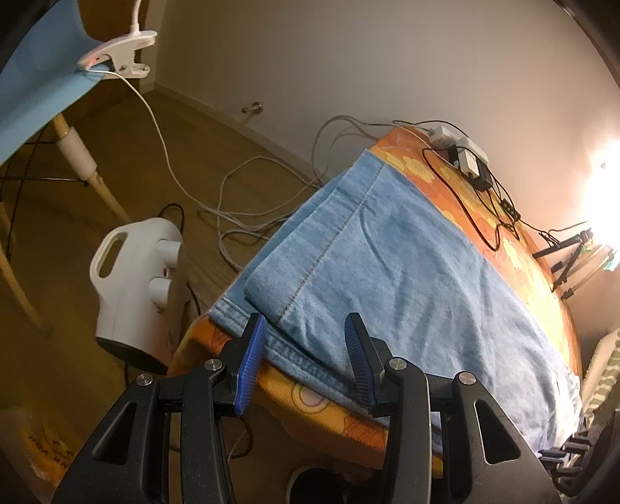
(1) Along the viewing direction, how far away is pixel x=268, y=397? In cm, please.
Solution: Roughly 12.0 cm from the viewpoint.
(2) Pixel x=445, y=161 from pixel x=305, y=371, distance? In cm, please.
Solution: About 49.4 cm.
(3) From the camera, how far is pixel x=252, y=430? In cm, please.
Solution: Pixel x=252, y=430 sits about 36.0 cm away.
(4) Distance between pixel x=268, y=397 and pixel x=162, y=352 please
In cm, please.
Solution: Best guess: 19.9 cm.
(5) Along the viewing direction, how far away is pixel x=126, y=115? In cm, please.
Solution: The camera is 69.9 cm from pixel x=126, y=115.
